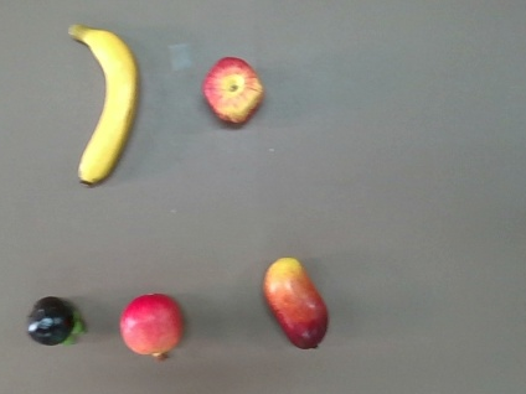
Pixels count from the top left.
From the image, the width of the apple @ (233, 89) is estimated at 67mm.
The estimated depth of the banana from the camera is 567mm.
